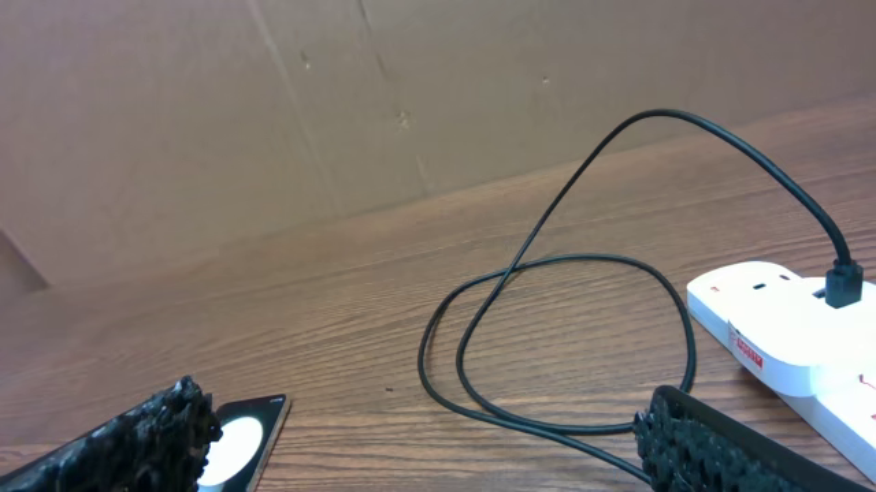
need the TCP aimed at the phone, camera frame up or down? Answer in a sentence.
Move the hand down.
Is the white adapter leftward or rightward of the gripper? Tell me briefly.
Right, I think.
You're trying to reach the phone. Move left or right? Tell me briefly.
Left.
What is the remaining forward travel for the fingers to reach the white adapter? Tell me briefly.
About 4.1 inches.
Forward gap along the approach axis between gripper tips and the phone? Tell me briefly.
Close to 7.7 inches.
